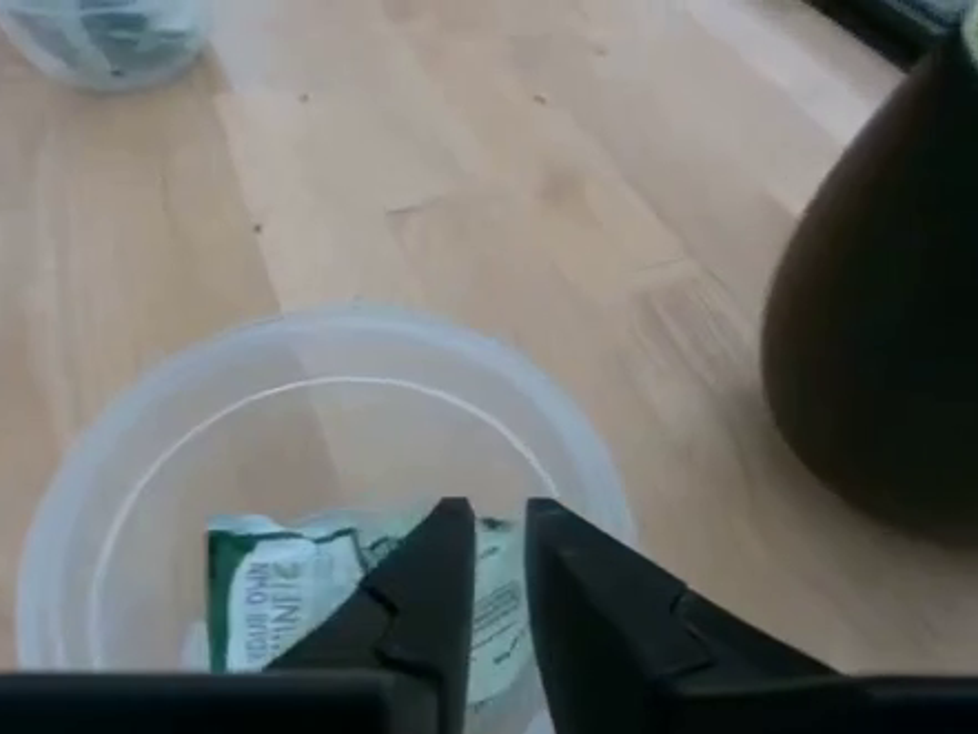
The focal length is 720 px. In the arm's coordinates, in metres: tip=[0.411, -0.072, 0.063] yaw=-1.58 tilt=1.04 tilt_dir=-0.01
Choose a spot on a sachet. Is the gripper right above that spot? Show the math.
Sachet: pixel (267, 597)
Where the gripper would land: (479, 644)
Offset right in the picture ~ -0.045 m
Offset up in the picture ~ 0.011 m
Picture right, in the arm's axes = (cos(yaw), sin(yaw)) = (cos(-1.58), sin(-1.58)) = (-0.009, -1.000)
Picture up, in the arm's axes = (-sin(yaw), cos(yaw)) = (1.000, -0.009)
Move = offset right * picture right + offset up * picture up = -0.045 * (-0.009, -1.000) + 0.011 * (1.000, -0.009) = (0.011, 0.045) m
Target = tip + move = (0.411, -0.072) + (0.011, 0.045) = (0.422, -0.027) m
Distance to move = sqrt(0.011**2 + 0.045**2) = 0.046 m
Lined up (within 0.02 m)? 0.046 >= 0.02, so no
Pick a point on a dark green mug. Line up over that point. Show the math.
Dark green mug: pixel (954, 289)
Where the gripper would land: (479, 644)
Offset right in the picture ~ 0.087 m
Offset up in the picture ~ 0.045 m
Picture right, in the arm's axes = (cos(yaw), sin(yaw)) = (cos(-1.58), sin(-1.58)) = (-0.009, -1.000)
Picture up, in the arm's axes = (-sin(yaw), cos(yaw)) = (1.000, -0.009)
Move = offset right * picture right + offset up * picture up = 0.087 * (-0.009, -1.000) + 0.045 * (1.000, -0.009) = (0.044, -0.087) m
Target = tip + move = (0.411, -0.072) + (0.044, -0.087) = (0.455, -0.159) m
Distance to move = sqrt(0.044**2 + (-0.087)**2) = 0.097 m
Lined up before the move (within 0.02 m)? 0.097 >= 0.02, so no
